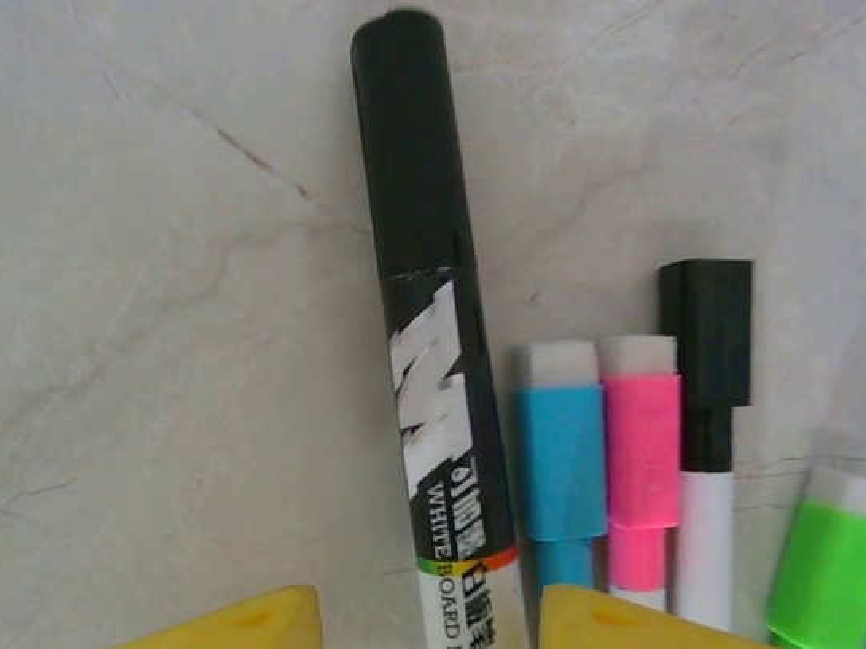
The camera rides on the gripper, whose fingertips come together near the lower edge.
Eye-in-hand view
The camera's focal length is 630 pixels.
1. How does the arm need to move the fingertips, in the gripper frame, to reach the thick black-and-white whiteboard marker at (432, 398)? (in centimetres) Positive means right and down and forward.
(0.0, -3.1, 1.2)
